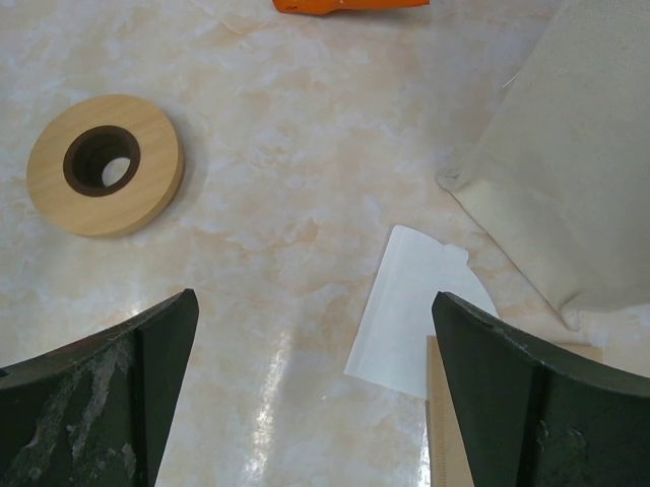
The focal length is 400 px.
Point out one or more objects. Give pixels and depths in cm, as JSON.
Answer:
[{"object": "white paper coffee filter", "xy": [411, 315], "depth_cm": 28.7}, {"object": "bag", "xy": [579, 152], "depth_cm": 20.6}]

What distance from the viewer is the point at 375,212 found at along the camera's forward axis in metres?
0.312

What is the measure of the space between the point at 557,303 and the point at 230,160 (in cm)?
27.3

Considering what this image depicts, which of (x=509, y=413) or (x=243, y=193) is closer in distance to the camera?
(x=509, y=413)

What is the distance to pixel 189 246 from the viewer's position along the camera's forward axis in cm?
31.2

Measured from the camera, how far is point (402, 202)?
1.025 feet

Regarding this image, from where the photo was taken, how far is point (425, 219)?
308mm

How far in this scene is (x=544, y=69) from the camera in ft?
0.593

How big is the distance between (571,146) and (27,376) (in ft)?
0.793

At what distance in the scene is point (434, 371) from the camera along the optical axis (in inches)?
10.78

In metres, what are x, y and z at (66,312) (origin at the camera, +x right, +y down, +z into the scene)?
(-0.199, 0.051, 0.303)

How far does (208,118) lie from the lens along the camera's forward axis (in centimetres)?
34.0

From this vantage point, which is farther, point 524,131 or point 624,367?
point 624,367

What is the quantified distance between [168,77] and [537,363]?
0.372 metres

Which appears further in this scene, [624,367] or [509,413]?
[624,367]

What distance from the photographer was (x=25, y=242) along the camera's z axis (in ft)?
1.048

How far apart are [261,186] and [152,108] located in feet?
0.350

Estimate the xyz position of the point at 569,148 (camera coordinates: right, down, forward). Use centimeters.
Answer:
(13.1, -5.3, 21.1)
